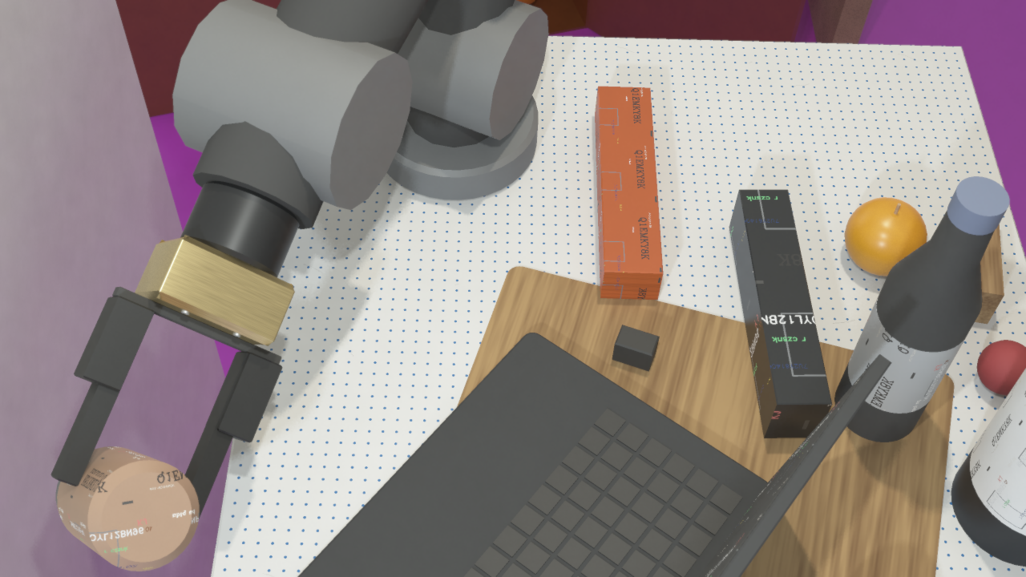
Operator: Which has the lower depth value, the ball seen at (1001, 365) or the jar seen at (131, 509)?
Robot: The jar
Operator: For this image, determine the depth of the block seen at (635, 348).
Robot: 89 centimeters
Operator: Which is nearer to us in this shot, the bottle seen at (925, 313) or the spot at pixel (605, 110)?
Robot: The bottle seen at (925, 313)
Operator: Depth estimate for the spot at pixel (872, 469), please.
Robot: 87 centimeters
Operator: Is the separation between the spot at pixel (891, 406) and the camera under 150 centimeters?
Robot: Yes
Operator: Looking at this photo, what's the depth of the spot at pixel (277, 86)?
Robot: 74 centimeters
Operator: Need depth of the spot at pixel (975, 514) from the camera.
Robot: 82 centimeters
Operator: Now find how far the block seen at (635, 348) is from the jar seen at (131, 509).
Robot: 37 centimeters
